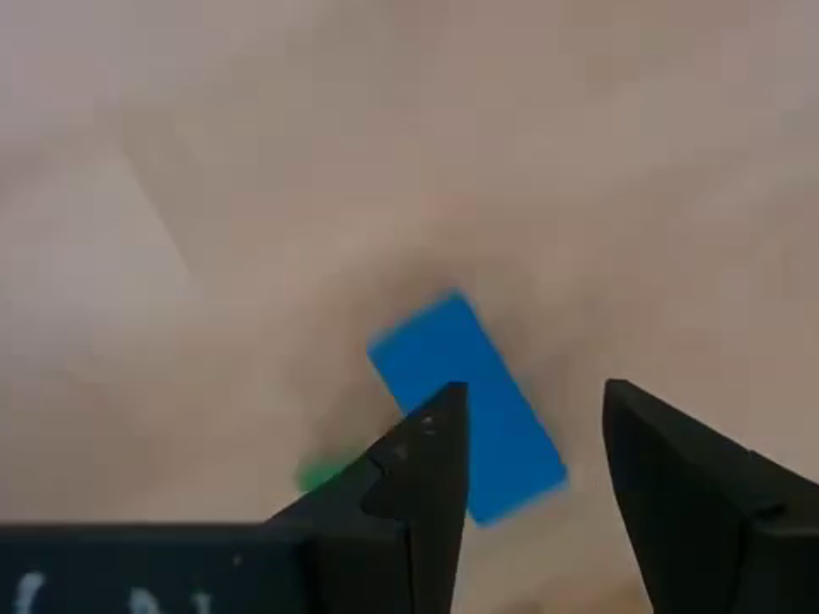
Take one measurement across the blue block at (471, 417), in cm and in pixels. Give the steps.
Actual size ~ 5.9 cm
Endpoints: (412, 318), (523, 504)
Size in the image = sqrt((523 - 412)**2 + (504 - 318)**2) = 217 px
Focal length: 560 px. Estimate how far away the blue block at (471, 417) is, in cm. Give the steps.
Distance from the camera = focal length * actual size / size in the image = 560 * 5.9 / 217 = 15.2 cm
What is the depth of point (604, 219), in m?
0.157
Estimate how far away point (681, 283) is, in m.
0.161
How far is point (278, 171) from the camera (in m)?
0.150
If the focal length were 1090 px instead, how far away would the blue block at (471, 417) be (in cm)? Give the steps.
Distance from the camera = focal length * actual size / size in the image = 1090 * 5.9 / 217 = 29.6 cm
